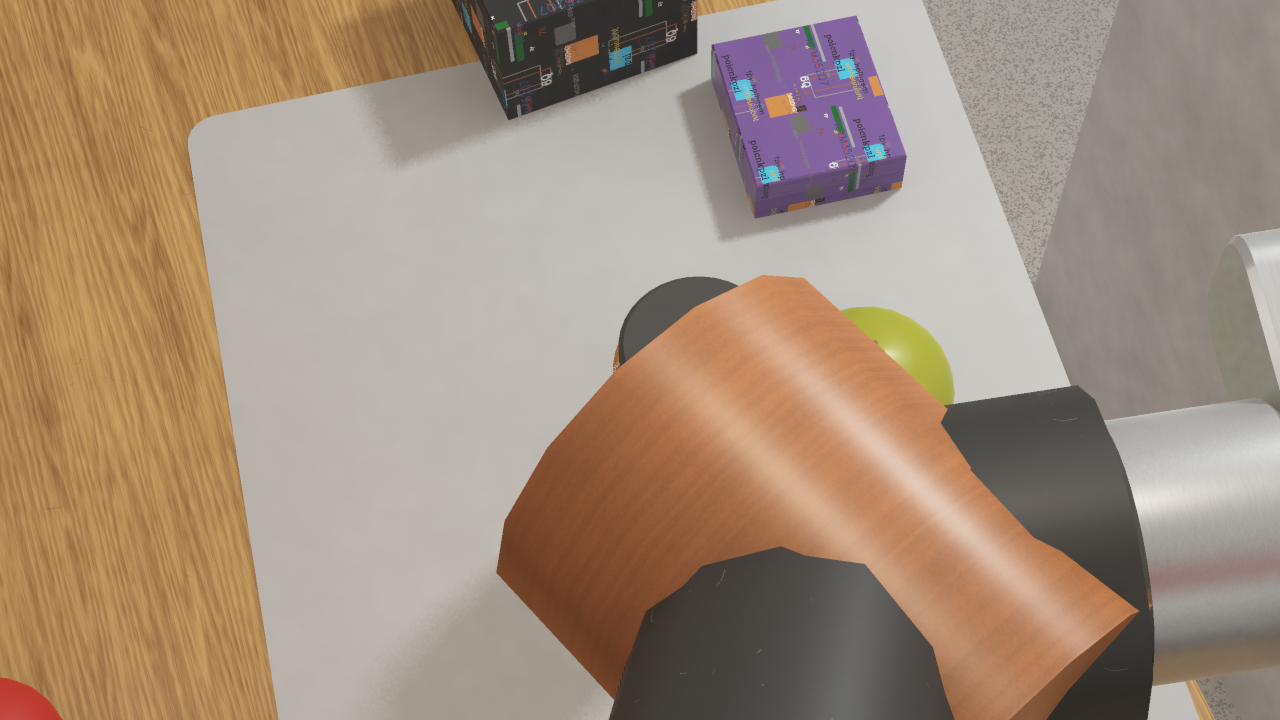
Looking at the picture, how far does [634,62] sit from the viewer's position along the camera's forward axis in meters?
0.98

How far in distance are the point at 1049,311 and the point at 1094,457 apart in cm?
148.5

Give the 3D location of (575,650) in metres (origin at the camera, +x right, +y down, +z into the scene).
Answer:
(-0.016, 0.070, 0.486)

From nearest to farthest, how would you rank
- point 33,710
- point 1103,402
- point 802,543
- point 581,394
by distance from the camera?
1. point 802,543
2. point 33,710
3. point 581,394
4. point 1103,402

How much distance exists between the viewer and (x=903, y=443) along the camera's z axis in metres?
0.46

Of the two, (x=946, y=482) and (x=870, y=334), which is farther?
(x=870, y=334)

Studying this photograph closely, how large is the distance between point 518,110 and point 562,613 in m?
0.53

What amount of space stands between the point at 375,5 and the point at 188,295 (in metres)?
0.18

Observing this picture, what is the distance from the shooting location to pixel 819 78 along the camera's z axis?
95.0cm

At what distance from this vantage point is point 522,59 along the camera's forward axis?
93.9 centimetres

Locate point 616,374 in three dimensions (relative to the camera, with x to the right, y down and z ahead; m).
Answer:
(-0.005, 0.003, 0.465)

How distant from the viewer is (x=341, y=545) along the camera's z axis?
872 millimetres

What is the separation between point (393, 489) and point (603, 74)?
23.4 centimetres

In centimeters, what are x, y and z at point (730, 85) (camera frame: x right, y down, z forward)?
(4.3, -12.9, 94.9)

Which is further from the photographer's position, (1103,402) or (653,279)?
(1103,402)

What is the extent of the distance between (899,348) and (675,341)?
0.38 meters

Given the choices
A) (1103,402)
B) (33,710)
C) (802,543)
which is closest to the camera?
(802,543)

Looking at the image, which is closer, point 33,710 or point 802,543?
point 802,543

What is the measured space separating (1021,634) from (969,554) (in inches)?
0.84

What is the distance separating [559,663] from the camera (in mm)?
844

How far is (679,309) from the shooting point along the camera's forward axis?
766 mm

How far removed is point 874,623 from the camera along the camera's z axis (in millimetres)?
427

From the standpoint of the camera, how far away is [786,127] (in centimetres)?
93.7
